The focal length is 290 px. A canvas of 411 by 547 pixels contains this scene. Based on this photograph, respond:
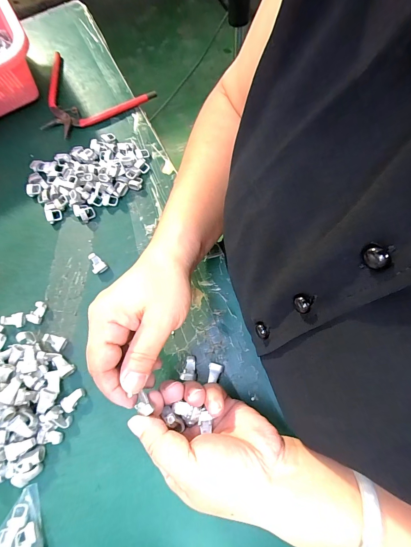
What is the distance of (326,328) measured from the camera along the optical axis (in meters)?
0.15

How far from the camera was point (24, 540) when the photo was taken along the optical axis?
0.831 feet

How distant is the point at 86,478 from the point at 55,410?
2.68 inches

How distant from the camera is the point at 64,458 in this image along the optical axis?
10.89 inches

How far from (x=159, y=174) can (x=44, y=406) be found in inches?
10.91

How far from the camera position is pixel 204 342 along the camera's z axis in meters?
0.29

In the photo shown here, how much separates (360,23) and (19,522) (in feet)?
1.40

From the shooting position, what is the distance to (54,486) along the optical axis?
0.27 m

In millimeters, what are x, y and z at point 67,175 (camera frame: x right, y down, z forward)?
(-161, -115, 348)

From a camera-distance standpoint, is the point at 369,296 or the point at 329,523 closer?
the point at 369,296

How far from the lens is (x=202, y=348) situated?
0.29 metres

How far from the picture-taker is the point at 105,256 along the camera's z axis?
1.089 feet

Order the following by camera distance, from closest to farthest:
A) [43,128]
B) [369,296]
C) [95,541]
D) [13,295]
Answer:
[369,296]
[95,541]
[13,295]
[43,128]

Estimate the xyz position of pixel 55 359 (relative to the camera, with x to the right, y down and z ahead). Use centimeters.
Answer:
(-15.0, 8.7, 29.6)

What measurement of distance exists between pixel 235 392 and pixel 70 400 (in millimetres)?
160

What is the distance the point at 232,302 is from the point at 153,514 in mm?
206

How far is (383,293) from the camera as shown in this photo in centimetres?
11.9

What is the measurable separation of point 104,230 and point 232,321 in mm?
183

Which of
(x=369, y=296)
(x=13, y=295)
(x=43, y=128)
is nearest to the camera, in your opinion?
(x=369, y=296)

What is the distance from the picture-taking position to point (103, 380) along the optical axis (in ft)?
0.66

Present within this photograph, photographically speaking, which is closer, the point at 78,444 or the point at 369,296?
the point at 369,296

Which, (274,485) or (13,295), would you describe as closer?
(274,485)

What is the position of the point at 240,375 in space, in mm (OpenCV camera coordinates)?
(35, 101, 282)
